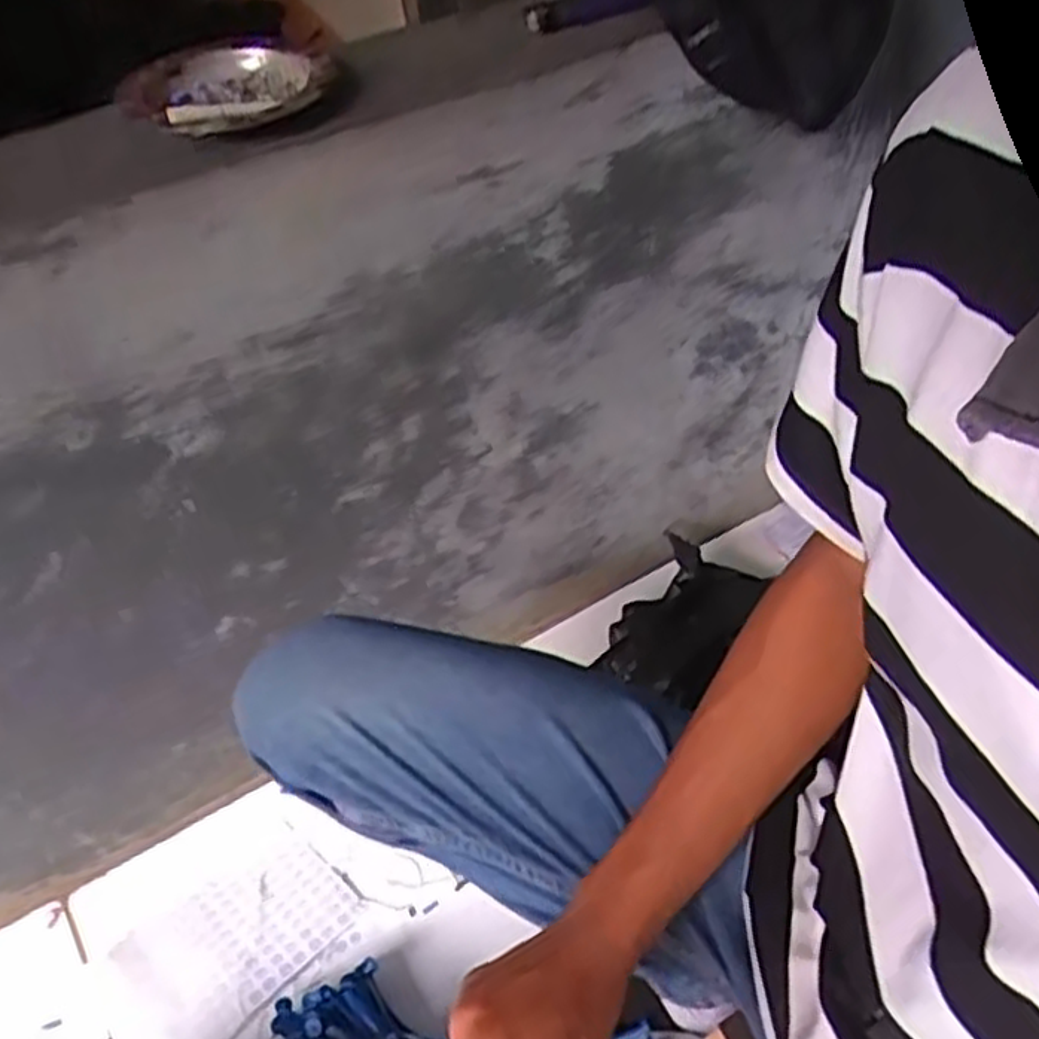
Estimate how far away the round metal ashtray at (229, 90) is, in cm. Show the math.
Edge pixels: (117, 99), (339, 72)
Actual span ≈ 13.3 cm
Span in pixels = √((339 − 117)² + (99 − 72)²) = 224 px
Focal length ≈ 940 px
Distance from the camera = focal length × actual span / span in pixels = 940 × 13.3 / 224 = 55.8 cm
